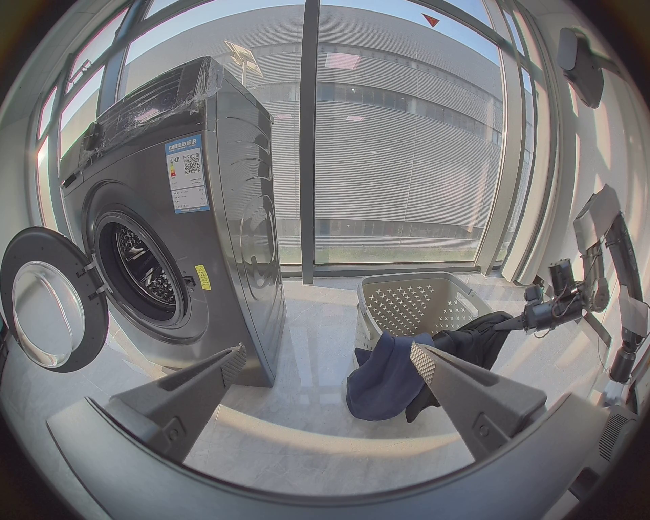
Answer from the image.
(1) Estimate the distance between the camera and the grey washing machine at 203,203. Say it as you would aloud.
Solution: Twenty-two centimetres
(2) Estimate the distance between the camera and the spot at pixel 394,243. Say it as you would aloud.
Solution: One hundred seventeen centimetres
(3) Any idea how far the grey washing machine at 203,203 is from the spot at pixel 376,113? Say it as you would aloud.
Solution: One hundred two centimetres
(4) Tell me which of the spot at pixel 272,271 and the spot at pixel 293,206 sits nearer to the lens.
Solution: The spot at pixel 272,271
(5) How far away from the viewer does the spot at pixel 216,236 sit? Say it as you would aloud.
Solution: Twenty-five centimetres
(6) Pick the nearer of the spot at pixel 425,321 and the spot at pixel 376,113.
Solution: The spot at pixel 425,321
(7) Using depth, how far is the spot at pixel 425,321 from the spot at pixel 272,271? Say it as you would aloud.
Solution: Sixty-three centimetres
